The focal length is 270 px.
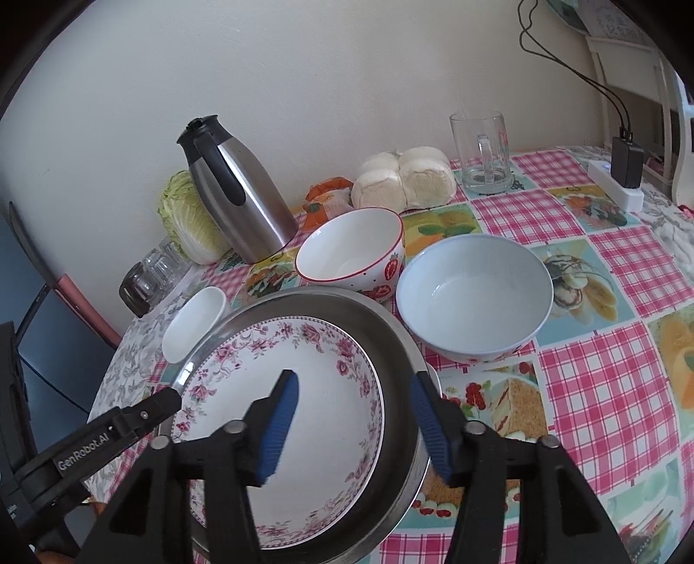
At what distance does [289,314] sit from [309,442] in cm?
11.1

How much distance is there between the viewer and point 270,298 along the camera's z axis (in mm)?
246

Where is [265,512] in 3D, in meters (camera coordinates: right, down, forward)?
(-0.058, 0.138, 0.132)

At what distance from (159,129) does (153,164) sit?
105mm

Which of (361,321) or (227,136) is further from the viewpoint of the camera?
(227,136)

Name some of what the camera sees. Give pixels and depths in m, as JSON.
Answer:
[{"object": "pale blue bowl", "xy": [473, 300], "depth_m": 0.198}]

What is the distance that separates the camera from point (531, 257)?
6.60 inches

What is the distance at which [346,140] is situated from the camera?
47.5cm

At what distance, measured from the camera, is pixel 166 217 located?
41.2 centimetres

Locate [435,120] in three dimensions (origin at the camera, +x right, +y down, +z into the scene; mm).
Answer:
(168, -374, 423)

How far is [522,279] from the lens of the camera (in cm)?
17.5

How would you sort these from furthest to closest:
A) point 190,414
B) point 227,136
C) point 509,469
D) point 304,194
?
point 304,194
point 227,136
point 190,414
point 509,469

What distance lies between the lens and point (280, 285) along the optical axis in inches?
14.40

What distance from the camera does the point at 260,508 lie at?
0.445 ft

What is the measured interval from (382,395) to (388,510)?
0.067 m

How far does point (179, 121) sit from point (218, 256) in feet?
1.200

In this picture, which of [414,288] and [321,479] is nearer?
[321,479]

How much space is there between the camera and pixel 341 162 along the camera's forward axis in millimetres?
511
